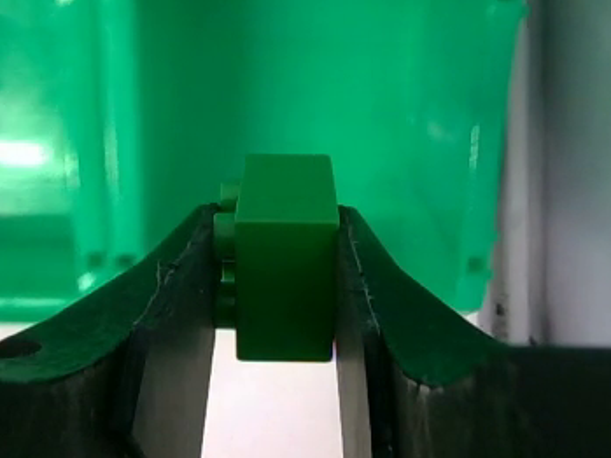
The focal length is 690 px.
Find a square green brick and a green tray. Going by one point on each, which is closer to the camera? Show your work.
Square green brick: at (289, 219), depth ~ 12.4 cm
Green tray: at (305, 0), depth ~ 26.7 cm
Depths: 12.4 < 26.7
Closer to the camera: square green brick
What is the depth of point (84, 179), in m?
0.206
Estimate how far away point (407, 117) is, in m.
0.287
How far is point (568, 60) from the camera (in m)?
0.289
